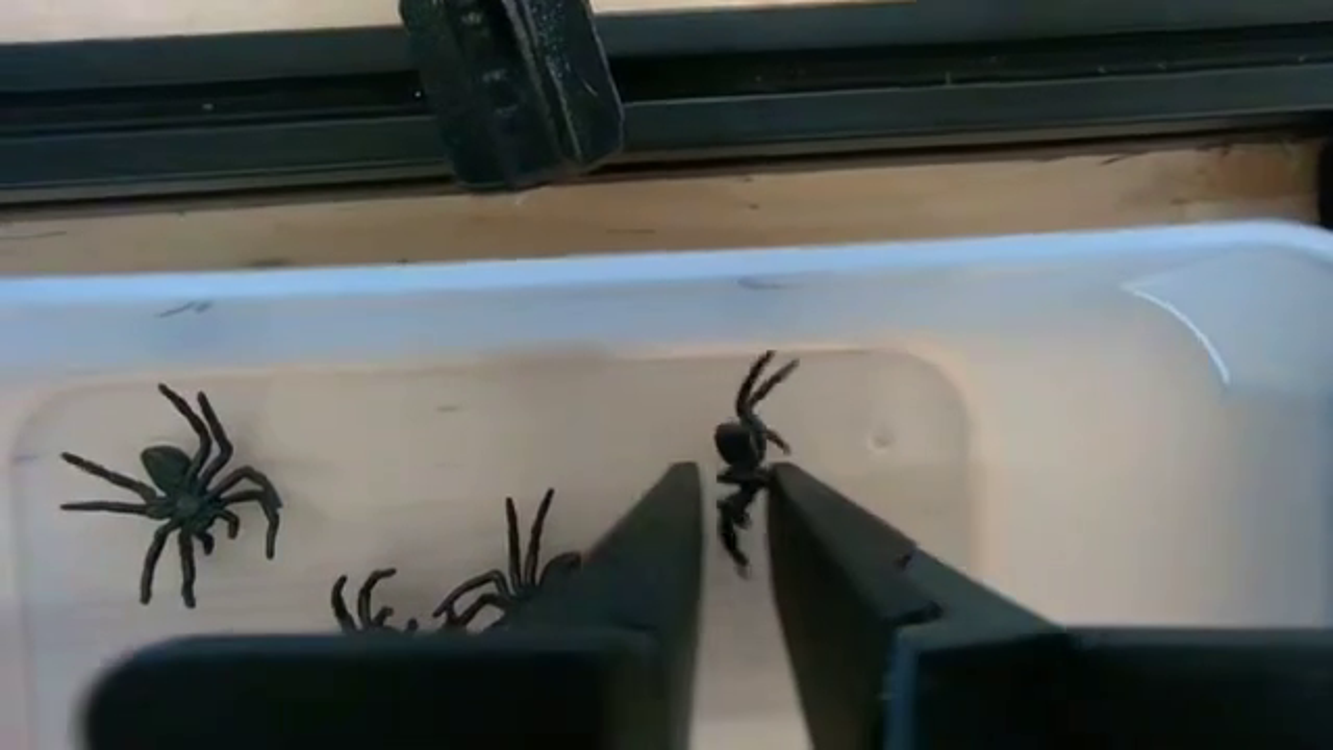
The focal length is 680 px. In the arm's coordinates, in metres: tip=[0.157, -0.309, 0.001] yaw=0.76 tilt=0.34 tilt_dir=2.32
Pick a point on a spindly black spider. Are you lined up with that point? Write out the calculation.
Spindly black spider: at (742, 453)
Going straight down, the gripper lands at: (742, 484)
Offset right in the image ≈ 0.001 m
Offset up in the image ≈ 0.005 m
Image right, in the arm's axes = (cos(yaw), sin(yaw)) = (cos(0.76), sin(0.76)) = (0.725, 0.689)
Image up, in the arm's axes = (-sin(yaw), cos(yaw)) = (-0.689, 0.725)
Move = offset right × image right + offset up × image up = 0.001 × (0.725, 0.689) + 0.005 × (-0.689, 0.725) = (-0.003, 0.004) m
Target = tip + move = (0.157, -0.309) + (-0.003, 0.004) = (0.154, -0.305) m
Length of the move = √((-0.003)² + 0.004²) = 0.005 m
Lined up (within 0.02 m)? 0.005 < 0.02, so yes
